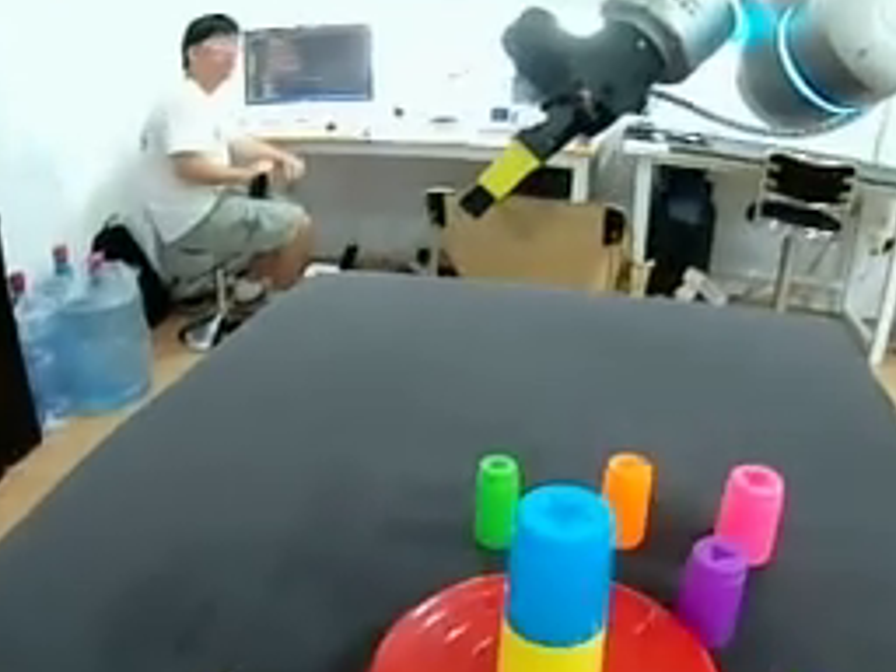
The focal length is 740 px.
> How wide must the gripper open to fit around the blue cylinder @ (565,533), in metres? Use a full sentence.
From the image, the width of the blue cylinder @ (565,533) is estimated at 0.039 metres.
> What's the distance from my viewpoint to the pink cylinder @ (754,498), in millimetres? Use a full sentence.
In this image, the depth of the pink cylinder @ (754,498) is roughly 422 millimetres.
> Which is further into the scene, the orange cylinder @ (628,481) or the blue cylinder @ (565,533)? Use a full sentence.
In this photo, of the orange cylinder @ (628,481) and the blue cylinder @ (565,533), the more distant one is the orange cylinder.
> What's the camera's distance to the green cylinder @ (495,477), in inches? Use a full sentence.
The green cylinder @ (495,477) lies at roughly 17.2 inches from the camera.
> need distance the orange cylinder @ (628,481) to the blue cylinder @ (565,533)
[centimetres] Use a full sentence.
Measured point to point, the orange cylinder @ (628,481) and the blue cylinder @ (565,533) are 17.5 centimetres apart.
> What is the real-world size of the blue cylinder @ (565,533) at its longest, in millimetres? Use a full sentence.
Measured end to end, the blue cylinder @ (565,533) is approximately 63 millimetres.
